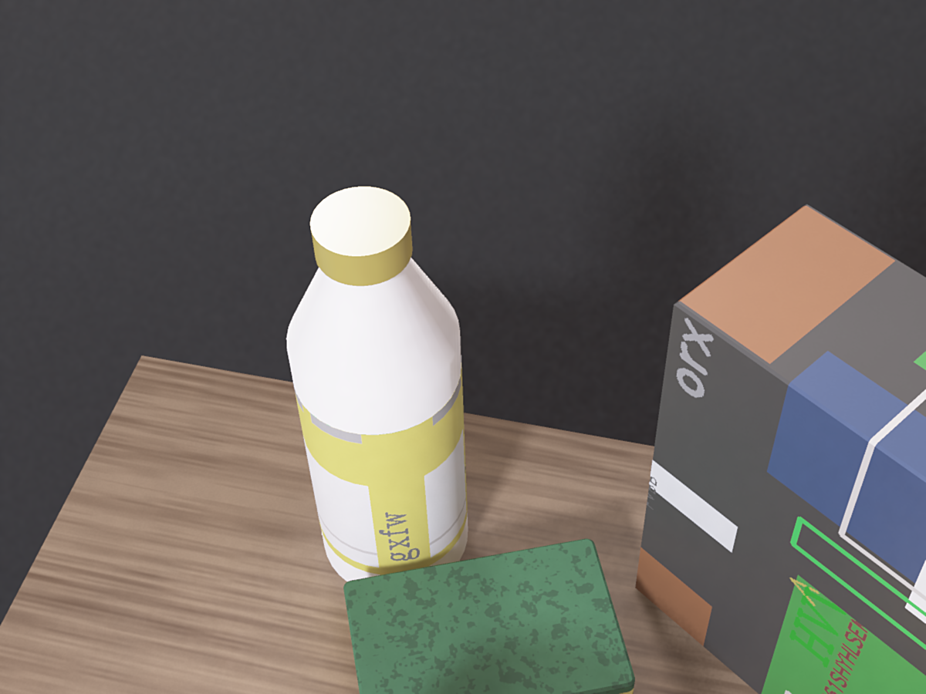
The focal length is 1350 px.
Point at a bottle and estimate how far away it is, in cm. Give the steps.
Location: (379, 392)
Edges: (296, 394), (461, 364)
Span in the image = √((461 − 296)² + (394 − 364)²) = 168 px
Physical span ≈ 5.5 cm
Depth = focal length × physical span / span in the image = 1350 × 5.5 / 168 = 44.2 cm
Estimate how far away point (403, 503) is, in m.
0.472
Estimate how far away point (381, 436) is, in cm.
44.1
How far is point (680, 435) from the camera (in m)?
0.432
